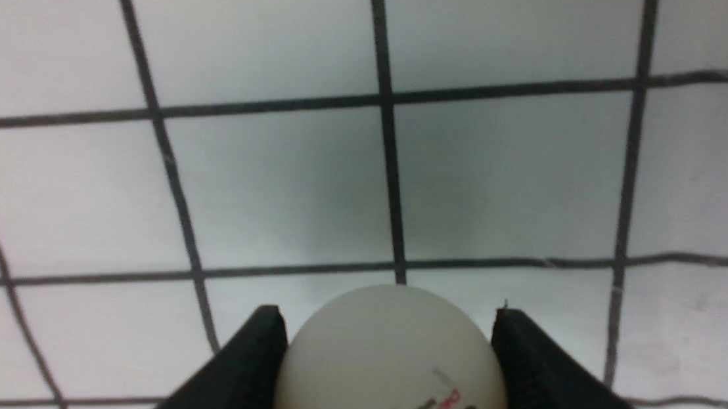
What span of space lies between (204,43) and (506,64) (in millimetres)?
57

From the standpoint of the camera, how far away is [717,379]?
5.24 inches

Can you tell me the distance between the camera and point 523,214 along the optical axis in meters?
0.121

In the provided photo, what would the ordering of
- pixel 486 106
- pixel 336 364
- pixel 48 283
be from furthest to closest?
pixel 48 283, pixel 486 106, pixel 336 364

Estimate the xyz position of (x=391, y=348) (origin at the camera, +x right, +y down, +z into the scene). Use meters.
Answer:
(0.004, 0.021, 0.087)

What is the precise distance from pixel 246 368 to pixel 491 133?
0.062 metres

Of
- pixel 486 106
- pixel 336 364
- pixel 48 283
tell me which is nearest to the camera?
pixel 336 364

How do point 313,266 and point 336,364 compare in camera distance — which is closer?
point 336,364

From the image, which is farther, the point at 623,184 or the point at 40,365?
the point at 40,365

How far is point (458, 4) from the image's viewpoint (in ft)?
0.345

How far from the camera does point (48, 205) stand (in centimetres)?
13.2

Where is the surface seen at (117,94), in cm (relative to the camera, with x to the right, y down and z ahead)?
(-4.9, -2.2, 12.0)

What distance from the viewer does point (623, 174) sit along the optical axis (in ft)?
0.378

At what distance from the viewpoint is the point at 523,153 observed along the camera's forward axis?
4.56 inches

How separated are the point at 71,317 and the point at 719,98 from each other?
0.484 ft

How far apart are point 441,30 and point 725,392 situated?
0.105 m

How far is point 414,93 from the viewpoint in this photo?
11.3 centimetres

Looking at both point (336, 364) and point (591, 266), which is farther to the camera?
point (591, 266)

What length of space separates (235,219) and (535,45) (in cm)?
7.0

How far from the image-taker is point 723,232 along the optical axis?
0.387 ft

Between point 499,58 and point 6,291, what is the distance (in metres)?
0.124

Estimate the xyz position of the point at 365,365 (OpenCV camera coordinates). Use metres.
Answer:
(0.000, 0.023, 0.086)

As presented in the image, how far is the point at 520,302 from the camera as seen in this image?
13.0 cm
